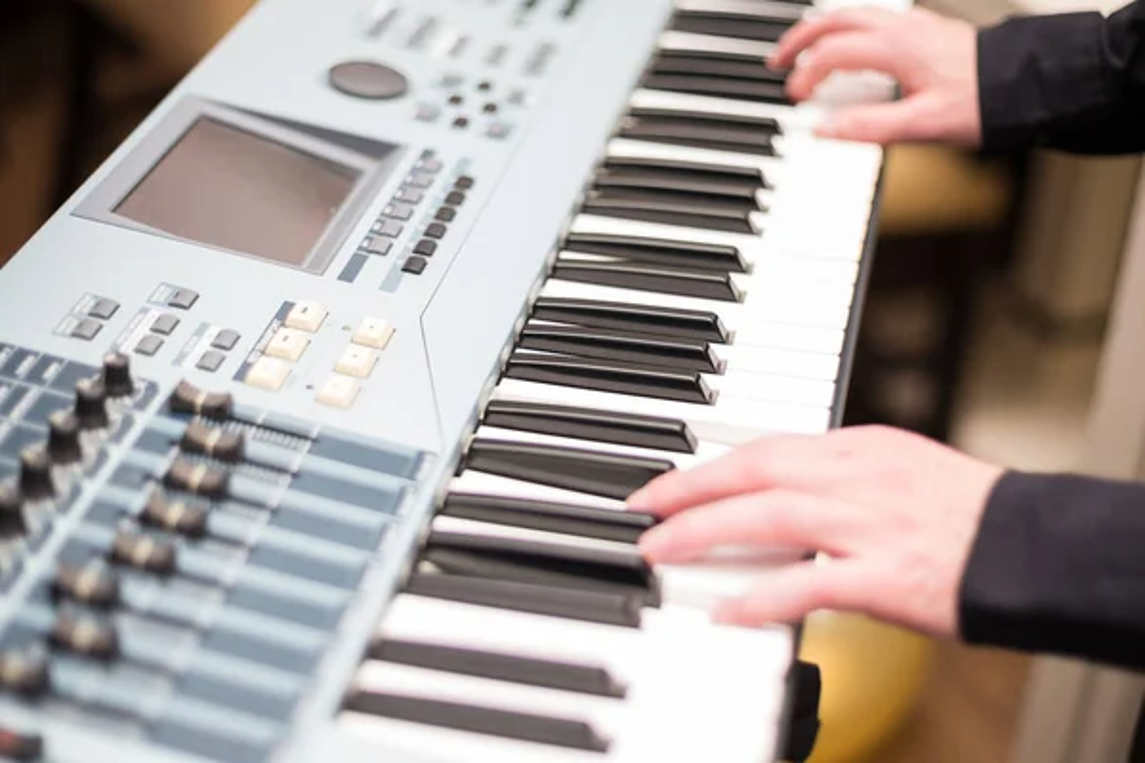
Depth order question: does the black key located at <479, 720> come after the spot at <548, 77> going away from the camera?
no
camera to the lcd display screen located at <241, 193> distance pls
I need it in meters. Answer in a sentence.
Seen from the camera, the lcd display screen located at <241, 193> lies at a depth of 0.909 meters.
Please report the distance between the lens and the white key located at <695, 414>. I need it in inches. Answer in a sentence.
The z-distance from the camera to the white key located at <695, 414> is 33.3 inches.
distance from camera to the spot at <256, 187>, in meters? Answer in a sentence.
The spot at <256, 187> sits 0.915 meters from the camera.
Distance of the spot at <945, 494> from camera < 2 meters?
yes
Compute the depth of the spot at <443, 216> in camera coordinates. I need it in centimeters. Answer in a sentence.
In this image, the depth of the spot at <443, 216> is roughly 89.9 centimeters.
